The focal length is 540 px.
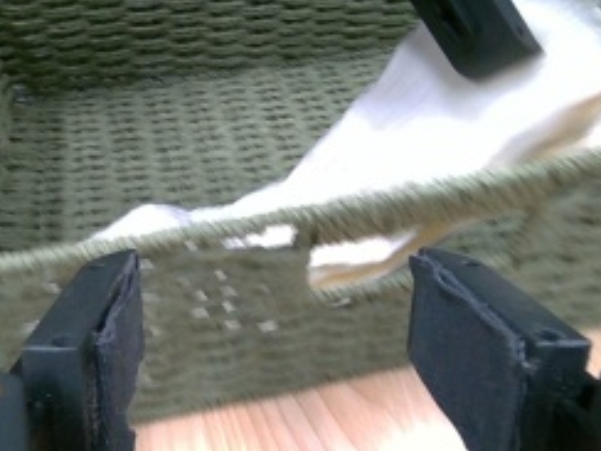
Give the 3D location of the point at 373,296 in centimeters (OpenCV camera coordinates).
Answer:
(2.7, 2.7, 20.7)

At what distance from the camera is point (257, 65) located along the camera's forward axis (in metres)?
0.421

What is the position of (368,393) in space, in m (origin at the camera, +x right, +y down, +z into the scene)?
(0.030, 0.078, 0.251)

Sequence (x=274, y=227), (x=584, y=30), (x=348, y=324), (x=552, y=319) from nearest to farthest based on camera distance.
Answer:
(x=552, y=319), (x=274, y=227), (x=584, y=30), (x=348, y=324)

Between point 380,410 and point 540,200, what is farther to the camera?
point 380,410

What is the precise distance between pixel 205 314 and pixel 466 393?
0.373 ft

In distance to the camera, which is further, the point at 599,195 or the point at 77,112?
the point at 77,112

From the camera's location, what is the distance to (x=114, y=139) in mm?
360

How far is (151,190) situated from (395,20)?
0.238m

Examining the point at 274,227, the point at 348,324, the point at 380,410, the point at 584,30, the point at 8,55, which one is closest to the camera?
the point at 274,227

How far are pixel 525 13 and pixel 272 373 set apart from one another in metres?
0.162

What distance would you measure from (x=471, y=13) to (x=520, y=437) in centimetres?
15.7

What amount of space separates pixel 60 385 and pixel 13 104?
14.90 inches

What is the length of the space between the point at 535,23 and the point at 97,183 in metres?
0.253

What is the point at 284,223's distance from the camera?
0.536 feet

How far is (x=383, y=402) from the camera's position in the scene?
0.248 meters

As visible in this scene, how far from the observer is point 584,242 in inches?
8.79

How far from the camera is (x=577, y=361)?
0.073 metres

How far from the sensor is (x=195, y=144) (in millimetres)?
360

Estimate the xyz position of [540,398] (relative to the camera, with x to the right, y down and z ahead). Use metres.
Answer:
(0.031, 0.023, 0.074)

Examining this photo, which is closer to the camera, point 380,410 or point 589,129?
point 589,129

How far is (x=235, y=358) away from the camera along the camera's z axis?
0.210m

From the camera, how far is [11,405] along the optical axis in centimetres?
5.8
